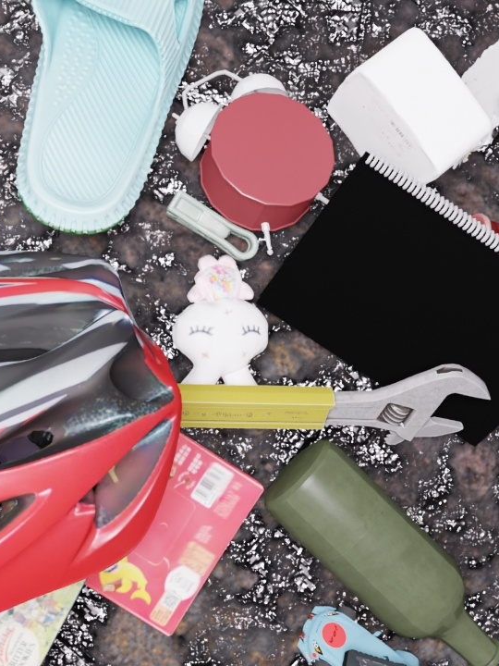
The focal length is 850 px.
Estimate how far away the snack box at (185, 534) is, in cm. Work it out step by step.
Opposite edges: (222, 458), (126, 610)
True size ≈ 13.6 cm
Size in the image = √((222 - 126)² + (610 - 458)²) = 180 px
Depth = focal length × true size / size in the image = 850 × 13.6 / 180 = 64.2 cm
